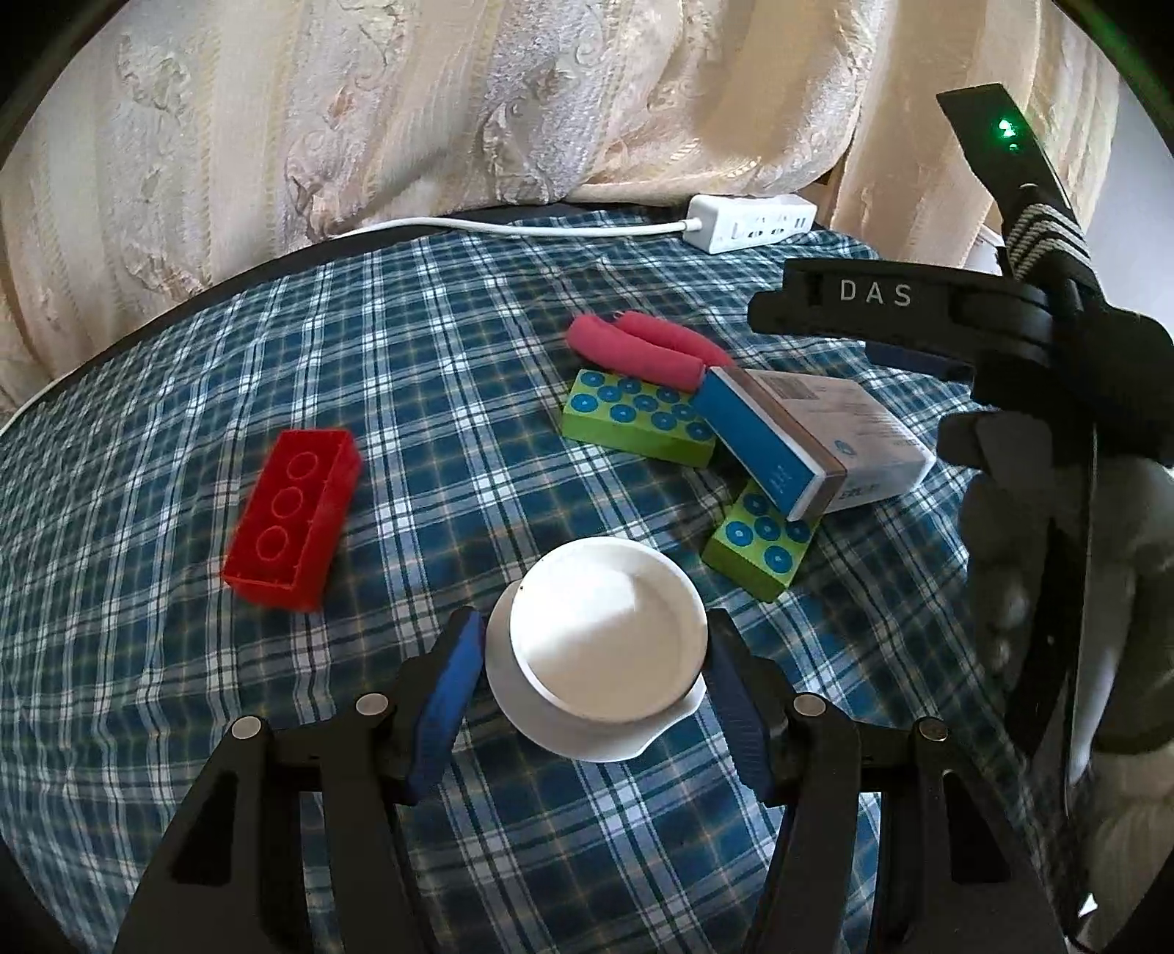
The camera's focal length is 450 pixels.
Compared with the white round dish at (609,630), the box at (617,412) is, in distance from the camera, farther.
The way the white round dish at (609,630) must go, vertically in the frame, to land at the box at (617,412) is up.
